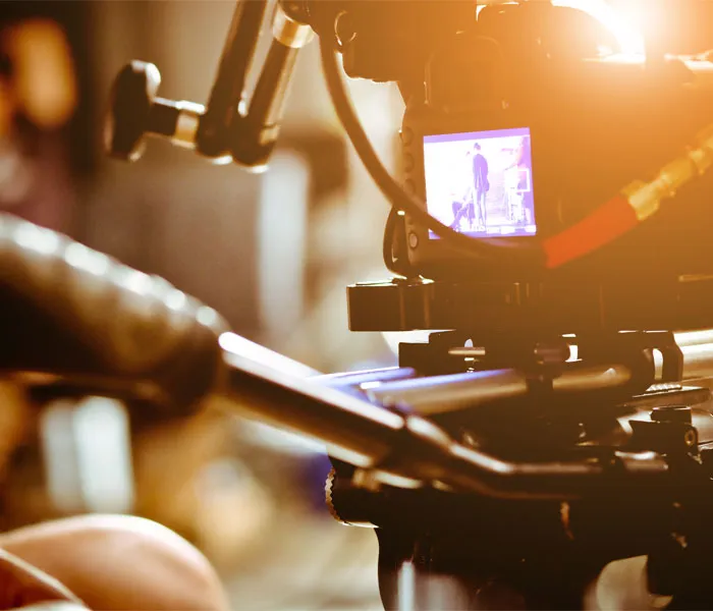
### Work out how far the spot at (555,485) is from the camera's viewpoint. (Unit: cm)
The spot at (555,485) sits about 54.2 centimetres away.

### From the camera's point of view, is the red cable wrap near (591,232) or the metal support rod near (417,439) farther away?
the red cable wrap

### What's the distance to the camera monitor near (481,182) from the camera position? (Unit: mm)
Close to 692 millimetres.

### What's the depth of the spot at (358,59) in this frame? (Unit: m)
0.659 metres or so.

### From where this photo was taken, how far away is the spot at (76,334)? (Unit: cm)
It's 41.6 centimetres away.

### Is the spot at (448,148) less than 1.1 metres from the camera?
yes

